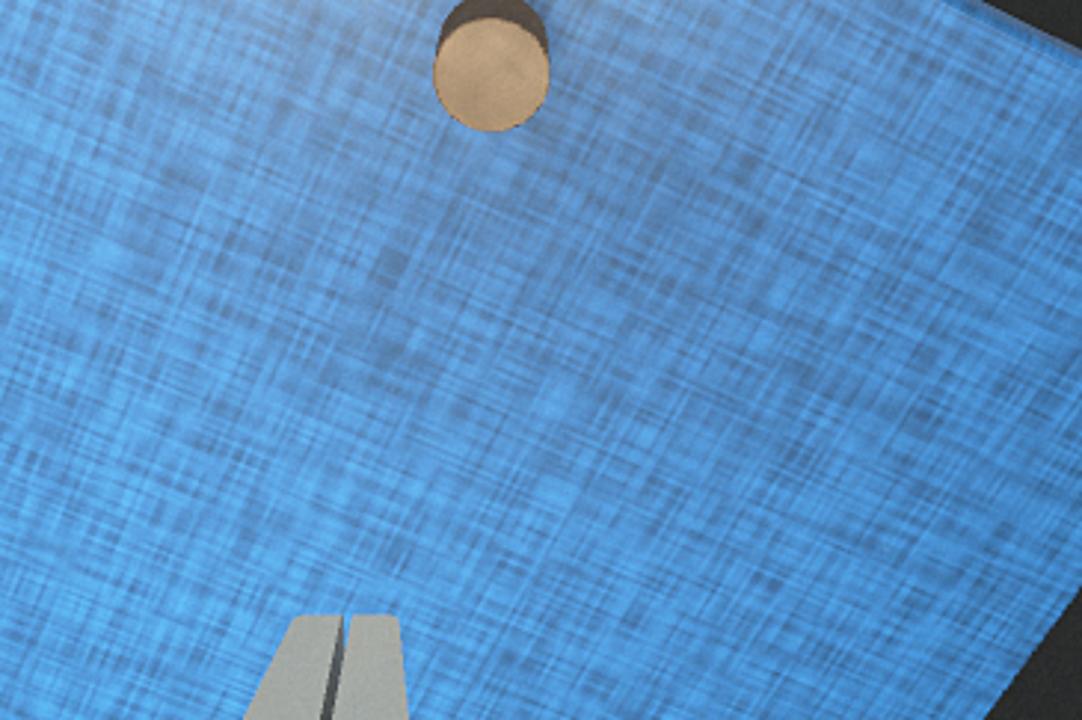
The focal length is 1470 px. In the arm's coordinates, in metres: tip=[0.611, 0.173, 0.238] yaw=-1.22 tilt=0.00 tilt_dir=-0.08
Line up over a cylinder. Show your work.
Cylinder: pixel (493, 63)
Where the gripper would land: (437, 119)
Offset right in the image ≈ 0.012 m
Offset up in the image ≈ 0.019 m
Image right, in the arm's axes = (cos(yaw), sin(yaw)) = (cos(-1.22), sin(-1.22)) = (0.344, -0.939)
Image up, in the arm's axes = (-sin(yaw), cos(yaw)) = (0.939, 0.344)
Move = offset right × image right + offset up × image up = 0.012 × (0.344, -0.939) + 0.019 × (0.939, 0.344) = (0.022, -0.005) m
Target = tip + move = (0.611, 0.173) + (0.022, -0.005) = (0.633, 0.168) m
Length of the move = √(0.022² + (-0.005)²) = 0.023 m
Lined up before the move (within 0.02 m)? 0.023 ≥ 0.02, so no
